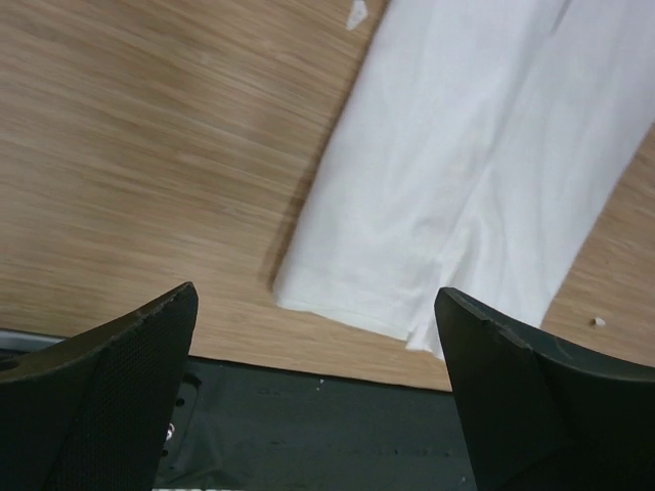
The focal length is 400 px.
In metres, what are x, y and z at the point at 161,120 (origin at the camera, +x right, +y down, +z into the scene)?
(-0.085, -0.065, 0.204)

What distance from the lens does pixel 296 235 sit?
0.807ft

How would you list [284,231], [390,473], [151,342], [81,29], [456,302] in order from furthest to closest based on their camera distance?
[390,473]
[284,231]
[81,29]
[456,302]
[151,342]

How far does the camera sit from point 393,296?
28.3cm

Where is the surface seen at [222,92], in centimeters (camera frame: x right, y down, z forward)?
(-5.5, -8.1, 20.8)

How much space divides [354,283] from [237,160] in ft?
0.360

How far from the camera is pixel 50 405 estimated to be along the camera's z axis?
6.9 centimetres

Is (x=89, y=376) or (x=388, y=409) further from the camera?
(x=388, y=409)

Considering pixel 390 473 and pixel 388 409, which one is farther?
pixel 390 473

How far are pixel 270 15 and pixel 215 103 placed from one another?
0.053 meters

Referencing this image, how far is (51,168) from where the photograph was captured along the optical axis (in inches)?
7.72

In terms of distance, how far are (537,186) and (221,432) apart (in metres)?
0.284

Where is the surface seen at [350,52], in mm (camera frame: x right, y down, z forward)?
(12, -108, 221)

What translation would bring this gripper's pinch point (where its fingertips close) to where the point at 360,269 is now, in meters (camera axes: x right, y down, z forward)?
(0.025, -0.004, 0.119)

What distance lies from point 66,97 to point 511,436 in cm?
22.5

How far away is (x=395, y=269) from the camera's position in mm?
277

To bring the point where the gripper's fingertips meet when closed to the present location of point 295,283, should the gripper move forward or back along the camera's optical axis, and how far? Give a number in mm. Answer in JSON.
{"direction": "forward", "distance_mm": 103}

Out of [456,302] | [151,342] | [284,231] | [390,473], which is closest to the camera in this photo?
[151,342]

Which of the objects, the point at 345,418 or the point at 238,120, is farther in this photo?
the point at 345,418

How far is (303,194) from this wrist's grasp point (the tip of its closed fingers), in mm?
105

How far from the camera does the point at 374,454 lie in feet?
1.067

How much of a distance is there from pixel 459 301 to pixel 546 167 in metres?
0.209

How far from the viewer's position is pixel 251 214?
9.21 inches

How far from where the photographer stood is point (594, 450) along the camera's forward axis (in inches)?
2.61

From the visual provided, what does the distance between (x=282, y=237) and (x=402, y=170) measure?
0.284 feet

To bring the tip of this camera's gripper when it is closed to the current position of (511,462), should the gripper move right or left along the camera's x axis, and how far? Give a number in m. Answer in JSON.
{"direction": "right", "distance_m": 0.047}

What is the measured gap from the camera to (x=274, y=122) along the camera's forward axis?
0.221 metres
